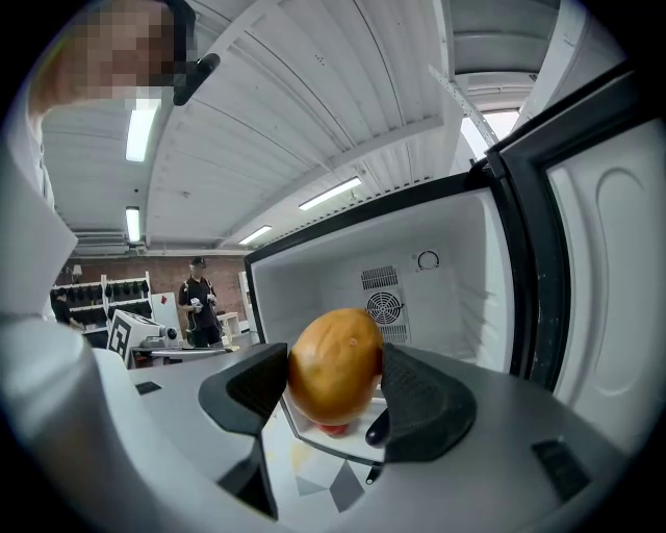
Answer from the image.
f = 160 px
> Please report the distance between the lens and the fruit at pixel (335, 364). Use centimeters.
Approximately 7.9 cm
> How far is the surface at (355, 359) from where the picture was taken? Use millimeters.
Approximately 81 mm
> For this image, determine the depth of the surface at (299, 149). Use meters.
Approximately 1.729 m
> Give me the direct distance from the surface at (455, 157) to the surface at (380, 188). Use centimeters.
Approximately 156.9 cm
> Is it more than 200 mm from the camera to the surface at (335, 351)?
No
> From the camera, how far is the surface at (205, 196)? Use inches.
Approximately 78.8 in
